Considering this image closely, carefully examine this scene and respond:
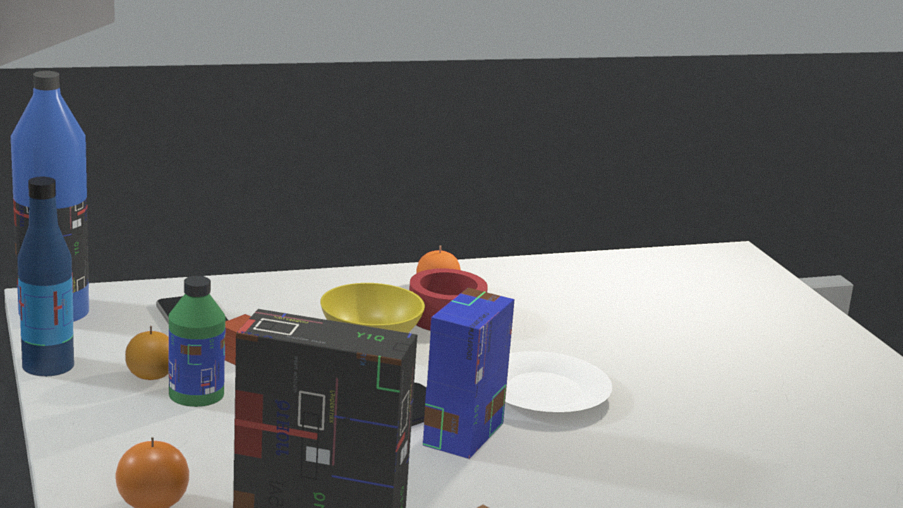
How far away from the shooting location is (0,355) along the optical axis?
367.1 centimetres

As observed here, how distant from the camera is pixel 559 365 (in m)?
1.85

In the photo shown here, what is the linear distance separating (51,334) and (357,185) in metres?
3.27

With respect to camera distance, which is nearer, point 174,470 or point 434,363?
point 174,470

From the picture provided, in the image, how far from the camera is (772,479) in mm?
1649

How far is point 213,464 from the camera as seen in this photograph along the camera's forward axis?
159.6cm

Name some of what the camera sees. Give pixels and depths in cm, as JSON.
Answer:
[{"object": "box", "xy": [468, 372], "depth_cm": 160.8}, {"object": "bowl", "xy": [373, 305], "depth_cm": 195.6}]

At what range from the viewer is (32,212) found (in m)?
1.70

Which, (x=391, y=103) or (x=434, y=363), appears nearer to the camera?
(x=434, y=363)

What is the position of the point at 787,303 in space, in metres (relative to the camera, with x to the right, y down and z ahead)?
(0.471, 0.070, 2.109)

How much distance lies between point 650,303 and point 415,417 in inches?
19.64

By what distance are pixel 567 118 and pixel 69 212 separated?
13.694 feet

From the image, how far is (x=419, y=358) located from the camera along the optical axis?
1866 mm

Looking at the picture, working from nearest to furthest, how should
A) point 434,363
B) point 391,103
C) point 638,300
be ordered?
1. point 434,363
2. point 638,300
3. point 391,103

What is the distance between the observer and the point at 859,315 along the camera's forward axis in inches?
168.10

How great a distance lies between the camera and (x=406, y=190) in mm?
4980

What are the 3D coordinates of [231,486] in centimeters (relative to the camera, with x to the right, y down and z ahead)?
(-22.8, 24.0, 155.7)

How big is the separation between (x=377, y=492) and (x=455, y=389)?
0.21 metres
